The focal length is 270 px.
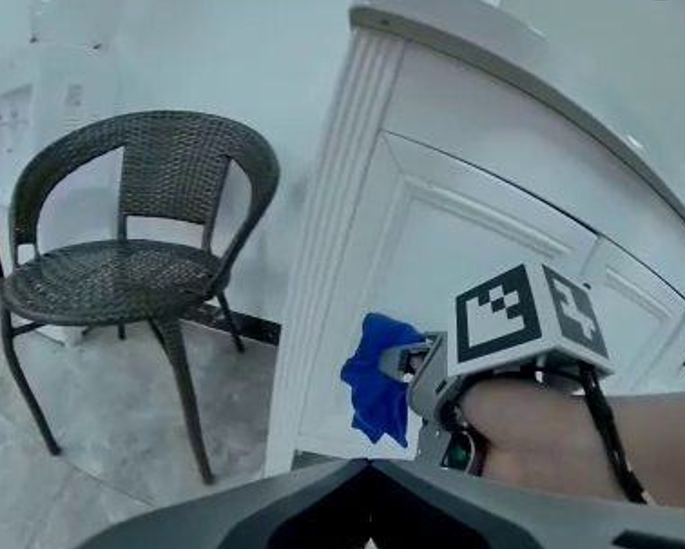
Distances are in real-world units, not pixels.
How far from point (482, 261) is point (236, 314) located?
831mm

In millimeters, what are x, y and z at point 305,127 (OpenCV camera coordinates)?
(-102, -392, 712)

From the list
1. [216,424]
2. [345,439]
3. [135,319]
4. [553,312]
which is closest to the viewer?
[553,312]

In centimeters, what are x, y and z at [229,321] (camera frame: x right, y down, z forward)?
(-35.0, 13.6, 81.1)

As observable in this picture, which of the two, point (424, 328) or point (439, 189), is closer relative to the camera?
point (439, 189)

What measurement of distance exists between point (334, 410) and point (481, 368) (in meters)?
0.323

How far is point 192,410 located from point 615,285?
0.676 meters

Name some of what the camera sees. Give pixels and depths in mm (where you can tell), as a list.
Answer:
- water dispenser (69, 17)
- cloth (379, 379): 267 mm
- dark wicker chair (131, 252): 547 mm

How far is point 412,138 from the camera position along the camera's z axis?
0.258 metres

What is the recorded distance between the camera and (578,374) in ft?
0.360

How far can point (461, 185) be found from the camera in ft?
0.878

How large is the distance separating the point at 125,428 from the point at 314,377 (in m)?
0.561

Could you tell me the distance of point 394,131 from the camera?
0.846 feet

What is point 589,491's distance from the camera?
0.236 ft

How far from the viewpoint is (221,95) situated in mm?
703

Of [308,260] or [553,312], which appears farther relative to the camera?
[308,260]

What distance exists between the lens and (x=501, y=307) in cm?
13.8

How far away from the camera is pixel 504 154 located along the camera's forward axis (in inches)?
9.89
